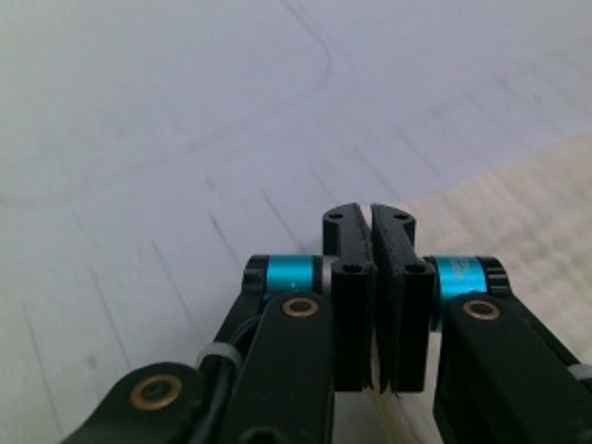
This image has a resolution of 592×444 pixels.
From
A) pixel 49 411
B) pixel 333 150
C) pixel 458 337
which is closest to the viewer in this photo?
pixel 458 337

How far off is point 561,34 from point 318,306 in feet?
0.698

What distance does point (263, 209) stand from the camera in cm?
14.3

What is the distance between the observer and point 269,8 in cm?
20.3

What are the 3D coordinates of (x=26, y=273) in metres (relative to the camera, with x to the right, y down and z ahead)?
(-0.081, 0.016, 0.132)

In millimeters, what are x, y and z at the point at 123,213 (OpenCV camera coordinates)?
(-57, -3, 143)

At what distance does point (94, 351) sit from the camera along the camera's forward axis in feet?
0.393

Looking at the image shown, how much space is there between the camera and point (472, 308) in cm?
7.1

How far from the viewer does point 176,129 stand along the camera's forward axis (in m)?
0.162

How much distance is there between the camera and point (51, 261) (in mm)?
134

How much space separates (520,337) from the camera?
0.203 ft

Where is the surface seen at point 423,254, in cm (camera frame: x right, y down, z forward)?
(4.1, 1.0, 13.4)

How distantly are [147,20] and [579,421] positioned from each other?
21.6 cm

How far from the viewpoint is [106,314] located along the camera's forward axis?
0.125 meters

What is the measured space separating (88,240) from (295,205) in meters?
0.067

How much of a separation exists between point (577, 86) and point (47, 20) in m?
0.242

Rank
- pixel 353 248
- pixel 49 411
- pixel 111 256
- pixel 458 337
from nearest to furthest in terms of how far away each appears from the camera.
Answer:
pixel 458 337, pixel 353 248, pixel 49 411, pixel 111 256

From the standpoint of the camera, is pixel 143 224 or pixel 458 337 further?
pixel 143 224

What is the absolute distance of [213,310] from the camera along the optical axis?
0.412 ft

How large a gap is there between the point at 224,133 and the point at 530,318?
12.3cm

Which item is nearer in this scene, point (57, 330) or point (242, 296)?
point (242, 296)

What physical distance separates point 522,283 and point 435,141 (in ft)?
0.204

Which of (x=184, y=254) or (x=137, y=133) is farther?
(x=137, y=133)
